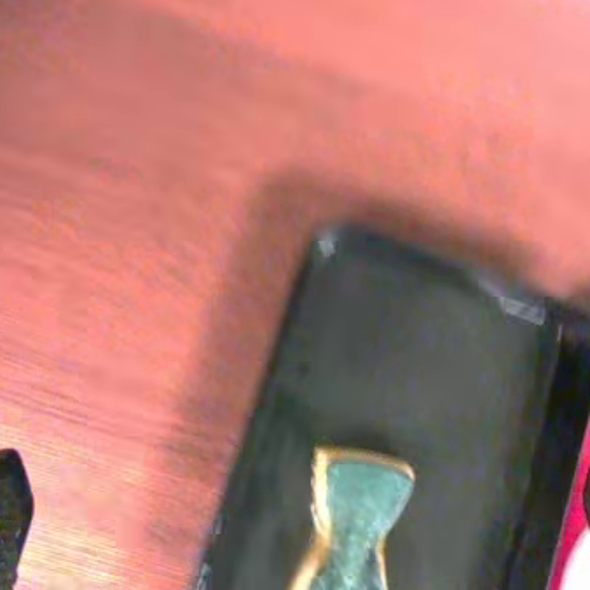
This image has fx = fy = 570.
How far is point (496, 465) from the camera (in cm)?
35.4
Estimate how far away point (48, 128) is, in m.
0.362
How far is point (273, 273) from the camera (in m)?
0.363
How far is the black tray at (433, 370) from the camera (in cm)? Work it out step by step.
True size ≈ 18.8 cm
Edges: (258, 402), (565, 504)
Size in the image = √((565 - 258)² + (504 - 402)²) = 324 px
Depth = focal length · true size / size in the image = 570 · 18.8 / 324 = 33.1 cm
